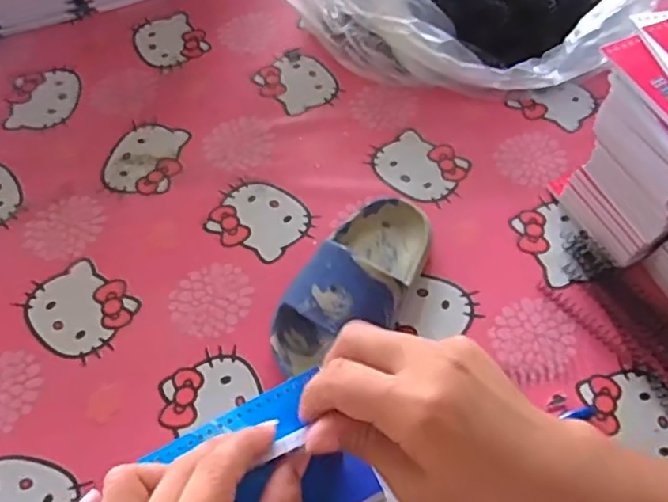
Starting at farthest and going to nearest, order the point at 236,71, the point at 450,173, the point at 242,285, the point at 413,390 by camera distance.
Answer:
the point at 236,71
the point at 450,173
the point at 242,285
the point at 413,390

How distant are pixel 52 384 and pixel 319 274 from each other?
0.716 ft

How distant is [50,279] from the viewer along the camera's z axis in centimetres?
52.9

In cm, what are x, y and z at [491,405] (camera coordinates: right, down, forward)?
(6.7, 6.4, 27.8)

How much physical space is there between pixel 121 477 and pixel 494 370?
6.86 inches

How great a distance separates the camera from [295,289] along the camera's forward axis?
0.485m

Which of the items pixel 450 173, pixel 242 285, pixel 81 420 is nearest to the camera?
pixel 81 420

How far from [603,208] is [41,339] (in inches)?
18.28

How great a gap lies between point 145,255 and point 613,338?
0.386 m

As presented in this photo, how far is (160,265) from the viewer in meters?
0.535

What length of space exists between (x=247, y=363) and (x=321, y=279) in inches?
3.46

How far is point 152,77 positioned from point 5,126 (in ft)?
0.492

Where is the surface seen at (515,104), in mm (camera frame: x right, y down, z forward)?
(183, -149, 623)

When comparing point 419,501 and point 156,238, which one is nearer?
point 419,501

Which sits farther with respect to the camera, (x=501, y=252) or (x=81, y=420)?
(x=501, y=252)

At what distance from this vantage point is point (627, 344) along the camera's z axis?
1.641 feet

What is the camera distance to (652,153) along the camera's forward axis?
0.434 metres

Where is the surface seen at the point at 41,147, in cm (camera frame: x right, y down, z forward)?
(-28.1, -10.1, 59.4)

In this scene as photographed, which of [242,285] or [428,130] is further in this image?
[428,130]

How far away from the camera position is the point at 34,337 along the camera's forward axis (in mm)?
506

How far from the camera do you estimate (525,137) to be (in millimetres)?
601

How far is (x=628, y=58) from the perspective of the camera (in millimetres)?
433

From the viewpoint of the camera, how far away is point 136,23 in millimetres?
677
